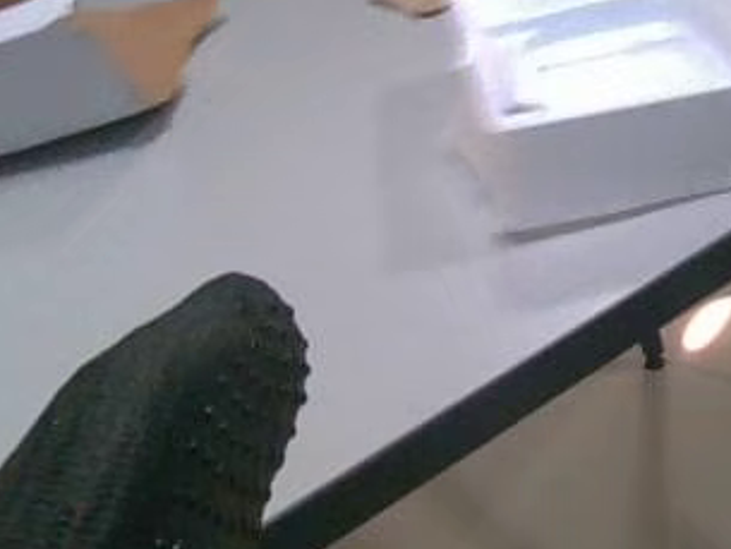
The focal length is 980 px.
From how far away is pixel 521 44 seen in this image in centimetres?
45.8

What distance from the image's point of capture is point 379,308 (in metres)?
0.319

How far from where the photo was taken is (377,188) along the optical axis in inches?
15.17

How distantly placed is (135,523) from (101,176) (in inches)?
16.32

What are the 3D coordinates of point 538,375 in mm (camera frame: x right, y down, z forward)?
(50, 29, 284)

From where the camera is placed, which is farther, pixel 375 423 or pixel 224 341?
pixel 375 423

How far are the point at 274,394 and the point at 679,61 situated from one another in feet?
1.202

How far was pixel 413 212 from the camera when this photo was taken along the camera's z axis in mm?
362

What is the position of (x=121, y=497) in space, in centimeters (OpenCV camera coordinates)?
(-1.6, 1.5, 7.0)

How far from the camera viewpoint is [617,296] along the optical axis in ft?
0.959

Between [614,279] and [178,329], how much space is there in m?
0.229

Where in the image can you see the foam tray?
(643,77)

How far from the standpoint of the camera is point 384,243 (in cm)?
35.1

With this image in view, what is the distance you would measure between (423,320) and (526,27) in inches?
8.19

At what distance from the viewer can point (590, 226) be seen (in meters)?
0.320

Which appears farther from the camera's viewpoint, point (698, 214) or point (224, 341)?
point (698, 214)

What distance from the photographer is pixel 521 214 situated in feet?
1.047

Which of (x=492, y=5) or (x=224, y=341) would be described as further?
(x=492, y=5)
